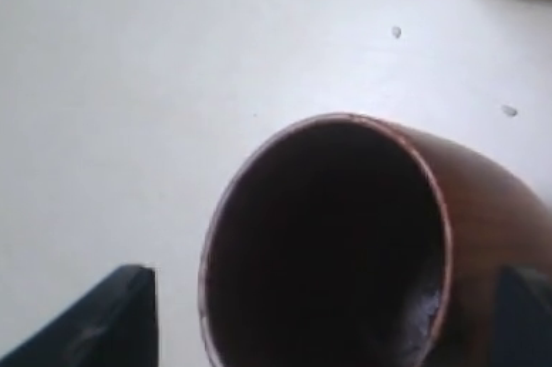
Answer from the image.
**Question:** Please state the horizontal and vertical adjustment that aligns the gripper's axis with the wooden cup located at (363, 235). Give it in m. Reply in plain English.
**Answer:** Go 0.011 m to the right and 0.026 m down.

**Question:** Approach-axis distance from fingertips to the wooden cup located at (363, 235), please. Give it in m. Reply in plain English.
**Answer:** Roughly 0.075 m ahead of the tips.

